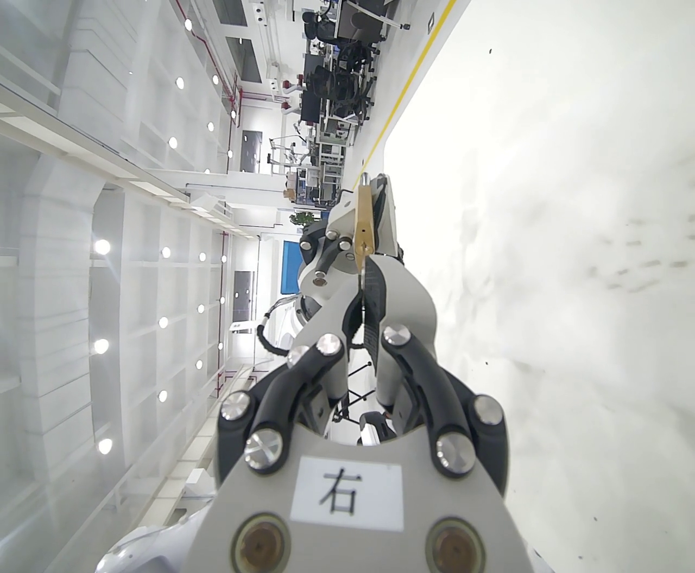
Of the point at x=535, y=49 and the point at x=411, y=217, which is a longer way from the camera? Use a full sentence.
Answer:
Of the point at x=535, y=49 and the point at x=411, y=217, the camera is farther from the point at x=411, y=217.
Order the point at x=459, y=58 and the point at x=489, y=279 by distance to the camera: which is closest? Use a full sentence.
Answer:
Weighing the point at x=459, y=58 against the point at x=489, y=279 for camera distance, the nearer is the point at x=489, y=279.
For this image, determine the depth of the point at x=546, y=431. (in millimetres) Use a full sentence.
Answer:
The camera sees the point at x=546, y=431 at a depth of 204 millimeters.
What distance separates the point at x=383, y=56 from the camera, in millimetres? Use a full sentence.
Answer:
Looking through the camera, the point at x=383, y=56 is about 3430 millimeters away.
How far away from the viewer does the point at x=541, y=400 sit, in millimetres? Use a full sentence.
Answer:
The depth of the point at x=541, y=400 is 210 millimeters.
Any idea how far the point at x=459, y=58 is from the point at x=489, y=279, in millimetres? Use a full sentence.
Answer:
Between the point at x=459, y=58 and the point at x=489, y=279, the distance is 294 millimeters.
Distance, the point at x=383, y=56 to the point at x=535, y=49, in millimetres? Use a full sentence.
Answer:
The direct distance between the point at x=383, y=56 and the point at x=535, y=49 works out to 4251 millimeters.
